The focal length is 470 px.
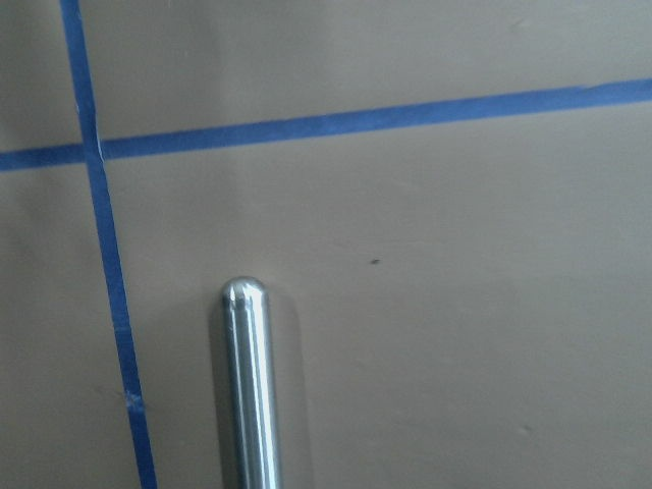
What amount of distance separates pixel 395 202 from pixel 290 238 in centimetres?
5.4

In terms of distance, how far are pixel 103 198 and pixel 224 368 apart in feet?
0.35

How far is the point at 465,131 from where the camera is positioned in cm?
21.7

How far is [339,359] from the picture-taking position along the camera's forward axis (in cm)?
24.0

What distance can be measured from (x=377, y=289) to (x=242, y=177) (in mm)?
86

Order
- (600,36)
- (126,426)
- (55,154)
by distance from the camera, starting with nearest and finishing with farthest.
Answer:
(600,36) < (55,154) < (126,426)

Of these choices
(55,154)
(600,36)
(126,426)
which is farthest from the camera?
(126,426)

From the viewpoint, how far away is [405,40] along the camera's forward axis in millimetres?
213

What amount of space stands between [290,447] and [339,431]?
1.09 inches

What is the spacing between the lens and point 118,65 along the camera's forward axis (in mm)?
227

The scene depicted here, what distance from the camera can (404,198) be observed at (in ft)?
0.74

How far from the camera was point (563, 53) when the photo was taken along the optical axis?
0.21 metres

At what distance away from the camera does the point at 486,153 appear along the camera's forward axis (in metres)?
0.22

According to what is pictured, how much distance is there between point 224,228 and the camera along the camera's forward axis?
0.24 metres

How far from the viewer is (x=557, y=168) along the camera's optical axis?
0.21 m

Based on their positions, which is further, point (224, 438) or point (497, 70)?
point (224, 438)

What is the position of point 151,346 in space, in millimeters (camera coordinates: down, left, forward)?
(53, 92, 250)

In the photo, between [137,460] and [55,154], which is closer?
[55,154]

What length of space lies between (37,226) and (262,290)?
0.12m

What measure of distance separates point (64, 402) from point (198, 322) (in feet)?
0.30

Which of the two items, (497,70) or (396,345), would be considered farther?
(396,345)

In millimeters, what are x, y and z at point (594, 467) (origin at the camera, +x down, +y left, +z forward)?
(110, -135, 237)

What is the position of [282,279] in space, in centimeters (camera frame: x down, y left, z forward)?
(1.6, 2.2, 23.7)
